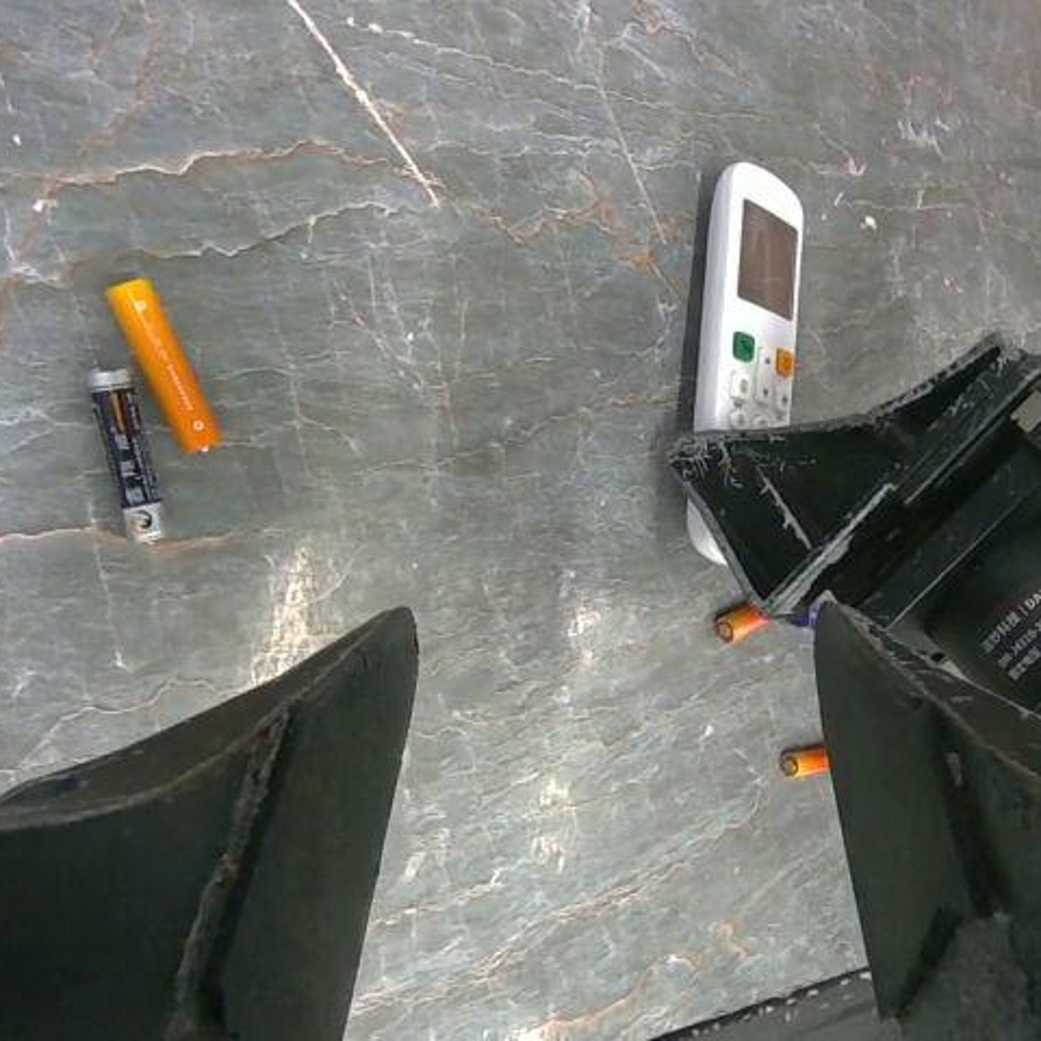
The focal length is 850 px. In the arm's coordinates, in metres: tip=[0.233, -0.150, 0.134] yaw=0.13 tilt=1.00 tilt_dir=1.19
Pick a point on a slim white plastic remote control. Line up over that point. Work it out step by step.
Slim white plastic remote control: pixel (757, 215)
Spot straight below the gripper: (354, 575)
Offset right in the image ~ 0.144 m
Offset up in the image ~ 0.125 m
Image right, in the arm's axes = (cos(yaw), sin(yaw)) = (cos(0.13), sin(0.13)) = (0.992, 0.130)
Image up, in the arm's axes = (-sin(yaw), cos(yaw)) = (-0.130, 0.992)
Move = offset right * image right + offset up * image up = 0.144 * (0.992, 0.130) + 0.125 * (-0.130, 0.992) = (0.127, 0.143) m
New position = tip + move = (0.233, -0.150) + (0.127, 0.143) = (0.360, -0.007) m
Length of the move = sqrt(0.127**2 + 0.143**2) = 0.191 m
Lined up before moving (within 0.02 m)? 0.191 >= 0.02, so no
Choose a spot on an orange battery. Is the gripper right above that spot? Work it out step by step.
Orange battery: pixel (137, 304)
Spot straight below the gripper: (354, 575)
Offset right in the image ~ -0.056 m
Offset up in the image ~ 0.071 m
Image right, in the arm's axes = (cos(yaw), sin(yaw)) = (cos(0.13), sin(0.13)) = (0.992, 0.130)
Image up, in the arm's axes = (-sin(yaw), cos(yaw)) = (-0.130, 0.992)
Move = offset right * image right + offset up * image up = -0.056 * (0.992, 0.130) + 0.071 * (-0.130, 0.992) = (-0.065, 0.063) m
New position = tip + move = (0.233, -0.150) + (-0.065, 0.063) = (0.168, -0.087) m
Length of the move = sqrt((-0.065)**2 + 0.063**2) = 0.091 m
Lined up (within 0.02 m)? 0.091 >= 0.02, so no
